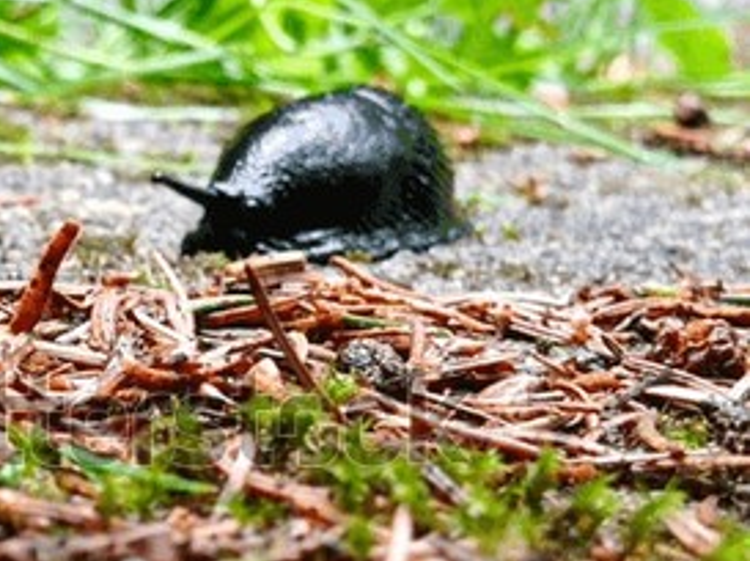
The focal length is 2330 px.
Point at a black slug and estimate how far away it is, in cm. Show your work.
Pixel: (328, 182)
Edge pixels: (155, 180), (449, 166)
Size in the image = sqrt((449 - 155)^2 + (180 - 166)^2) = 294 px
Actual size: about 3.8 cm
Distance = focal length * actual size / size in the image = 2330 * 3.8 / 294 = 30.1 cm
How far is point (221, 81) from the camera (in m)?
0.39
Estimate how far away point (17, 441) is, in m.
0.22
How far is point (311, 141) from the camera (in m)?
0.31
